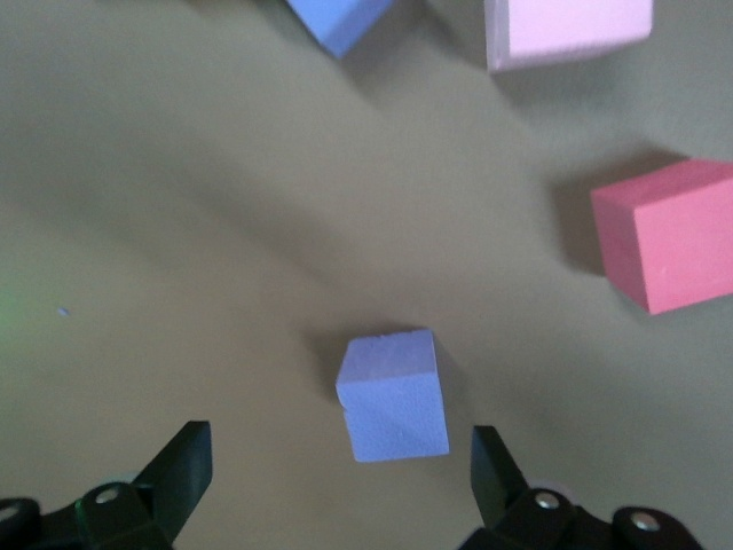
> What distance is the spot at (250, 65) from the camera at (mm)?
roughly 261 mm
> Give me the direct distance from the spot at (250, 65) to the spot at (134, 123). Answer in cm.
roughly 8.5 cm
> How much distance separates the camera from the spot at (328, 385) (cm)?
roughly 33.2 cm
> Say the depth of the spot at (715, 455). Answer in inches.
roughly 12.7 in
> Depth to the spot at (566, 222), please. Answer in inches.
roughly 10.9 in
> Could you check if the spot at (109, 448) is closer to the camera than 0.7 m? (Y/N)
Y
